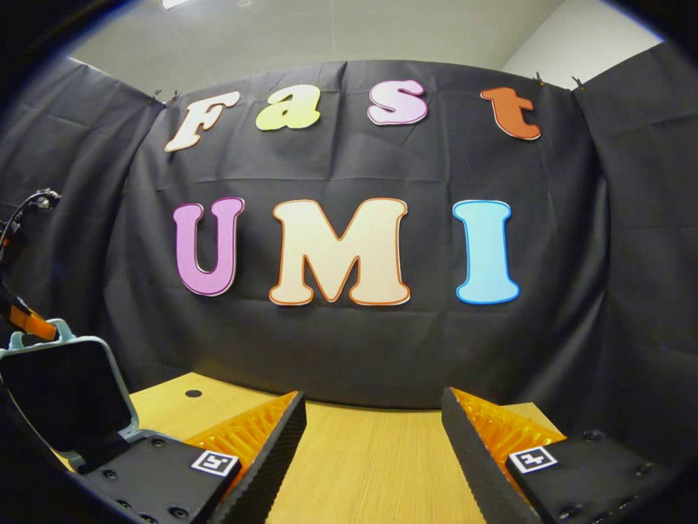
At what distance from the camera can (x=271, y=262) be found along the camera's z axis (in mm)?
694

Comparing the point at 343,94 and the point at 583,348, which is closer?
the point at 583,348

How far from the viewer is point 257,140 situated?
757 millimetres

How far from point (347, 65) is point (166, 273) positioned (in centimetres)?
104.3

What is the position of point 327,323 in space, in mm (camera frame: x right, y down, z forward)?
(-55, 173, 664)

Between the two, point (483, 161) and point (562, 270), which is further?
point (483, 161)

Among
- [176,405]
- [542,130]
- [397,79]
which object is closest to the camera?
[176,405]

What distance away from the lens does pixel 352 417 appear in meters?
0.603

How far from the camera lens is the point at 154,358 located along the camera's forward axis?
74.5 cm

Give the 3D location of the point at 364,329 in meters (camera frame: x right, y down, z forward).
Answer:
(0.036, 0.187, 0.649)

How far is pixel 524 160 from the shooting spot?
64.4 centimetres

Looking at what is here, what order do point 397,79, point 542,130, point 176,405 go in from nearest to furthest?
point 176,405 < point 542,130 < point 397,79

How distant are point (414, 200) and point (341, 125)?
0.365 m

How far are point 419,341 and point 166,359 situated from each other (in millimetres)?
845

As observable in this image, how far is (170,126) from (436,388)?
4.751 feet

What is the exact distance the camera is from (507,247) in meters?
0.622

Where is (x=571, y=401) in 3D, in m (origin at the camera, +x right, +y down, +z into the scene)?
(0.724, 0.523, 0.558)

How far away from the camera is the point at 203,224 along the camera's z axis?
72.4cm

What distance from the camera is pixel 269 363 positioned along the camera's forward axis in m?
0.687

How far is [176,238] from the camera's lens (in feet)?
2.417

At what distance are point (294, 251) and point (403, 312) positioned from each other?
1.063 feet

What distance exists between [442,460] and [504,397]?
319 millimetres
